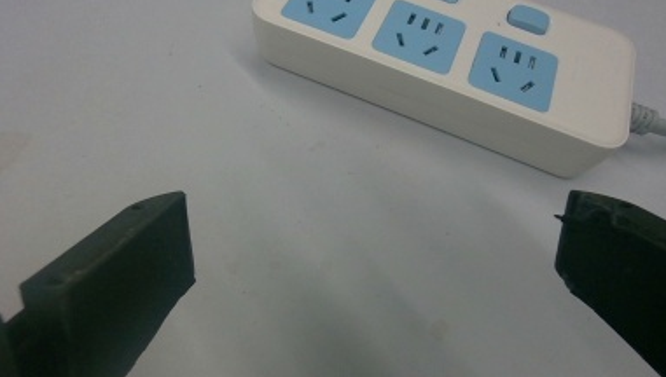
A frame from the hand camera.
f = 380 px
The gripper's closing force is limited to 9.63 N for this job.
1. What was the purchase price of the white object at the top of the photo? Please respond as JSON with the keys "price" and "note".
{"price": null, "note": "The purchase price cannot be determined from the photo."}
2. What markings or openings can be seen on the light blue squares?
The light blue squares have groups of dark, narrow slots, some upright and some slanted.
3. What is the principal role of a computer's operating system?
An operating system manages the computer's hardware and provides services to the programs that run on it.
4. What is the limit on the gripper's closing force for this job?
9.63 N
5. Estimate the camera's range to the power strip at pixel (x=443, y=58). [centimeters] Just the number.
15.7
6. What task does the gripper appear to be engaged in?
Possibly approaching a power strip
